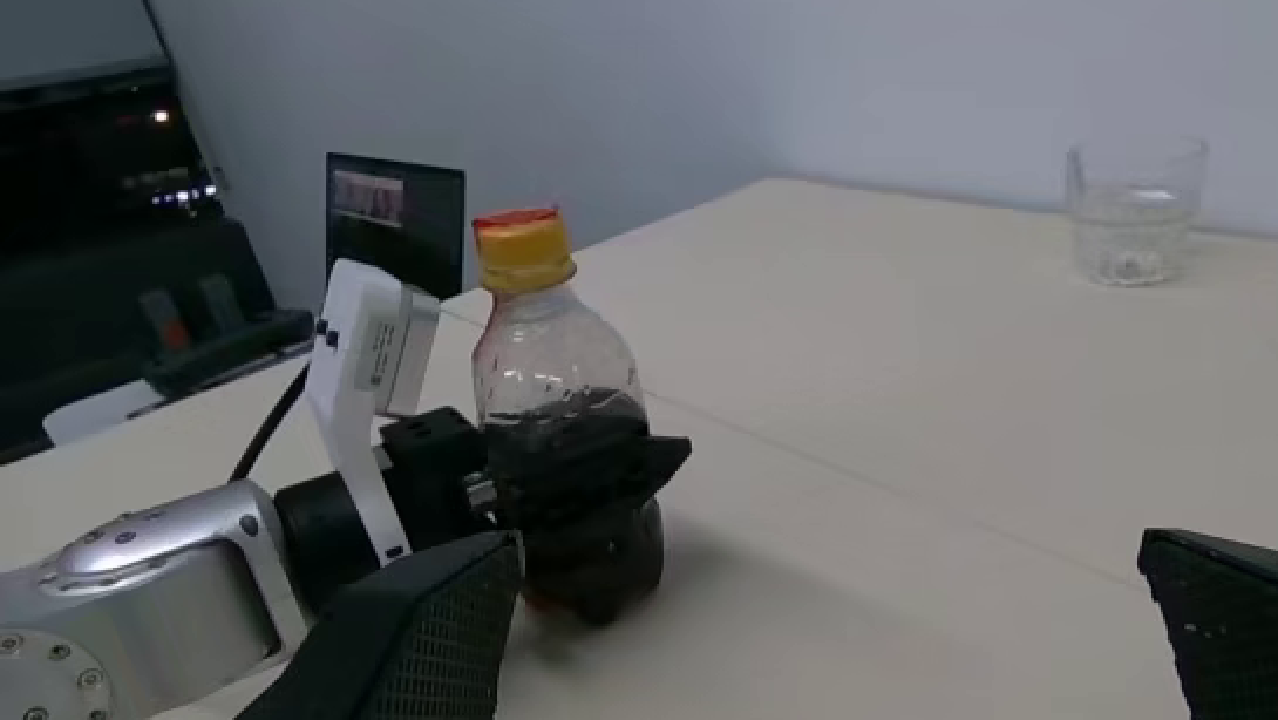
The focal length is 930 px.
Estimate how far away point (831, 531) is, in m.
0.424
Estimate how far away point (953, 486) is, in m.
0.445
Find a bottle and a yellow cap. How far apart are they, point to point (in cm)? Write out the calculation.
Bottle: at (554, 371), depth ≈ 33.7 cm
Yellow cap: at (524, 242), depth ≈ 32.4 cm
Offset in the image plane ≈ 4.4 cm
Depth offset = 33.7 − 32.4 = 1.3 cm
Straight-line distance = √(offset in the image plane² + depth offset²) = √(4.4² + 1.3²) = 4.6 cm
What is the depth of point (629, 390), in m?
0.357
